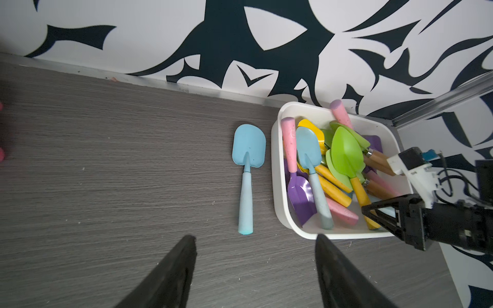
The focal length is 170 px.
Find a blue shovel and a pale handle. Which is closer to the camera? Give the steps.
Blue shovel: at (249, 143), depth: about 36.7 cm
Pale handle: at (288, 125), depth: about 32.0 cm
Comparison: 32.0 < 36.7
Answer: pale handle
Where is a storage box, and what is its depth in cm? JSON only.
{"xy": [298, 110], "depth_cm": 37.9}
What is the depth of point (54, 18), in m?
0.257
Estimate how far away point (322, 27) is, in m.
0.311
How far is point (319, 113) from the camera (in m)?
0.397
